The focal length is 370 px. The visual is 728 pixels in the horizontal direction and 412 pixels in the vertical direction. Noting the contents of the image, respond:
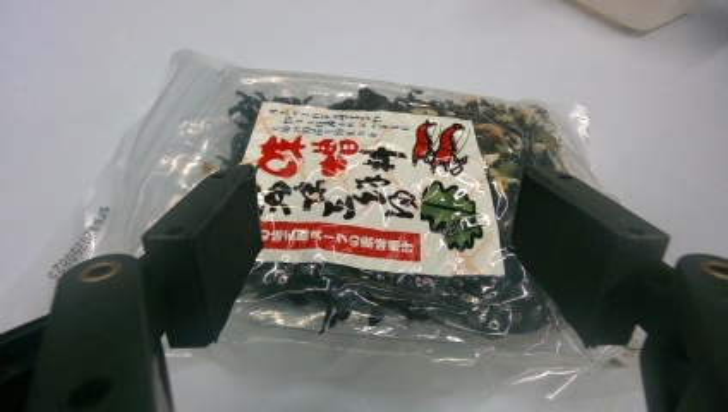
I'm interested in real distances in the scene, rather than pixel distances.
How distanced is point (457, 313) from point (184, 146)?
0.522 ft

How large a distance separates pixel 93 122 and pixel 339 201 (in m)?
0.159

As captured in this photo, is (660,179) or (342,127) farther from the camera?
(660,179)

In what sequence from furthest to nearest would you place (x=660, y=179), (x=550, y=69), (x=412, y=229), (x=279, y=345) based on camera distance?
(x=550, y=69) > (x=660, y=179) > (x=412, y=229) > (x=279, y=345)

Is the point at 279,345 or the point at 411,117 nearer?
the point at 279,345

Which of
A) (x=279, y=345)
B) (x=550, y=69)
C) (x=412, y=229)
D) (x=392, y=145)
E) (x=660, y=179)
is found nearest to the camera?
(x=279, y=345)

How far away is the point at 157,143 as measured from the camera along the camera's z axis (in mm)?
200

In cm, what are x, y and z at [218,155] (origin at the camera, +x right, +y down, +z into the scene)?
(-7.3, -2.5, 19.0)

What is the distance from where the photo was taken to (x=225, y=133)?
0.201 meters

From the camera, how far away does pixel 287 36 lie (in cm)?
29.0

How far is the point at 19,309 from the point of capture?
0.149 metres

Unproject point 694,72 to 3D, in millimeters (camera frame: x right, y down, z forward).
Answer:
(298, -118, 331)

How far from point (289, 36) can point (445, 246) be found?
21.9cm

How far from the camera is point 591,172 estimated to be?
0.734ft

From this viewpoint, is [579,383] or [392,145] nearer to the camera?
[579,383]

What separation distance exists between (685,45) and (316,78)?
14.67 inches

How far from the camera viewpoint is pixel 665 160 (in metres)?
0.254

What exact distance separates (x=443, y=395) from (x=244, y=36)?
274mm

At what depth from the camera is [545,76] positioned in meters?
0.299

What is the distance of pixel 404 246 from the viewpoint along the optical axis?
0.162 meters

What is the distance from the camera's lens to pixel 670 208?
0.745 feet

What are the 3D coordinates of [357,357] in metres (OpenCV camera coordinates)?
(-0.002, 0.063, 0.153)

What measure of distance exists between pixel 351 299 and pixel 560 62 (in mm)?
288
